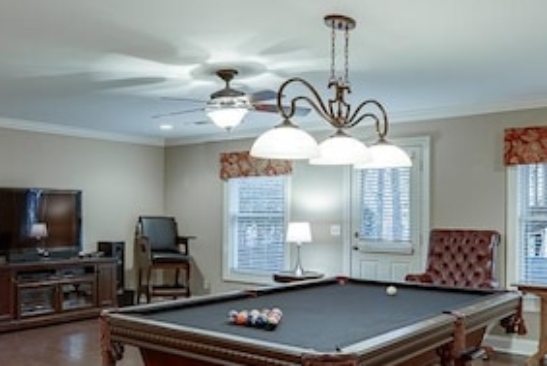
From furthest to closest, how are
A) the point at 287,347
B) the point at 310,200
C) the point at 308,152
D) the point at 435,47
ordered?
the point at 310,200 > the point at 435,47 > the point at 308,152 > the point at 287,347

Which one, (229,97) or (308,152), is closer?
(308,152)

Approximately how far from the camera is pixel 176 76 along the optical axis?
16.4 ft

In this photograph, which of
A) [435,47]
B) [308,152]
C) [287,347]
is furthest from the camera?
[435,47]

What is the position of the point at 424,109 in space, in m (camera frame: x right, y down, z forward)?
(1.53, -0.76, 6.91)

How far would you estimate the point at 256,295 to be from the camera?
4.08 meters

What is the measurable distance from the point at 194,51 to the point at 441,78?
2.23 meters

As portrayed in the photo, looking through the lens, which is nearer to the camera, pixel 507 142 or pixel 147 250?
pixel 507 142

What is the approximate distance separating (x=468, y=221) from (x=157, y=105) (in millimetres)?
3392

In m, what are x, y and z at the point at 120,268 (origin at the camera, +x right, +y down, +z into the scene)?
(-2.07, 1.15, 8.09)

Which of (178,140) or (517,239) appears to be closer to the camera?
(517,239)

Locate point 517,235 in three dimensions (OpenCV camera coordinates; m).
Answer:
(2.30, 0.52, 6.41)

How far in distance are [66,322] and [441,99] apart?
15.7 ft

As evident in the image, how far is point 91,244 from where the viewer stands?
8.11 meters

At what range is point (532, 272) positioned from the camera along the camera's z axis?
6.38 m

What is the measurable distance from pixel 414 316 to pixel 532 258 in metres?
3.33

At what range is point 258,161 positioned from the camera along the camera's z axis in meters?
8.09

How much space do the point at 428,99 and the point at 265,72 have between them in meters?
2.07

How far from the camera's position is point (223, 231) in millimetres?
8469

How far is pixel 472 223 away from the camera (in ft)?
21.8

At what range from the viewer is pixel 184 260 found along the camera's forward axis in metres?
8.20

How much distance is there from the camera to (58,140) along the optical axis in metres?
7.71

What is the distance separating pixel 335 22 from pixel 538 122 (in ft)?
11.2
